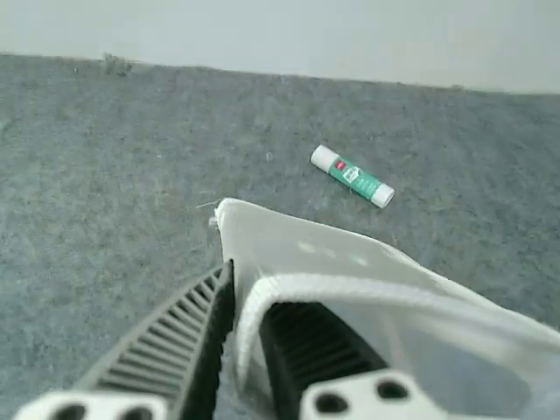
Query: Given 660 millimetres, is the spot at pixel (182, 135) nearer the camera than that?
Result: Yes
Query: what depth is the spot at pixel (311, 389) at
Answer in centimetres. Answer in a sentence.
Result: From where the picture was taken, the spot at pixel (311, 389) is about 7.2 centimetres away.
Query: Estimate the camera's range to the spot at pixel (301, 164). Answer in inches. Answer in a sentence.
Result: The spot at pixel (301, 164) is at a depth of 14.0 inches.
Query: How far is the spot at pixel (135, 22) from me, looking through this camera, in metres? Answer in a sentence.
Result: The range from the camera to the spot at pixel (135, 22) is 0.456 metres.
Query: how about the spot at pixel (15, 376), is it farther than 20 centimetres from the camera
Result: Yes
